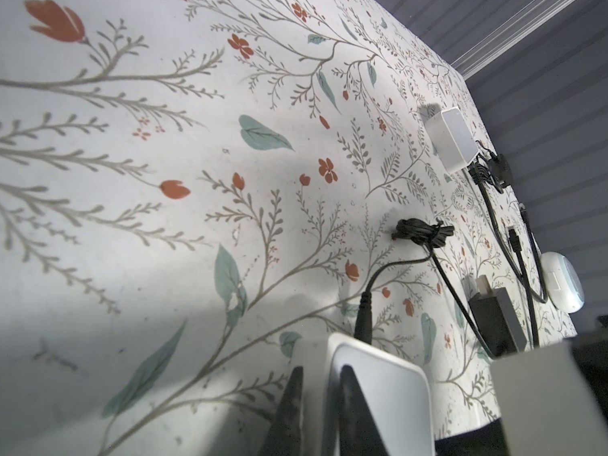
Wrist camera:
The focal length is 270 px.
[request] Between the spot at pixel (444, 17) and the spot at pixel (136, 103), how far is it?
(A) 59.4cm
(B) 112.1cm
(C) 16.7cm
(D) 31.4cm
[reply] (A)
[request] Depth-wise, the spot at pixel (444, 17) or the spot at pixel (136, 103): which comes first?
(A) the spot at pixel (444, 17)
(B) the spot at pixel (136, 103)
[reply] (B)
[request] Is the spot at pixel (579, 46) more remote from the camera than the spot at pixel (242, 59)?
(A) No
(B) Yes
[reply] (B)
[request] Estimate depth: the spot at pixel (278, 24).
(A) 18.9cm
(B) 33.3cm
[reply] (A)
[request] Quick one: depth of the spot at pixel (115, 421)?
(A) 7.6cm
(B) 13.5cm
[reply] (A)
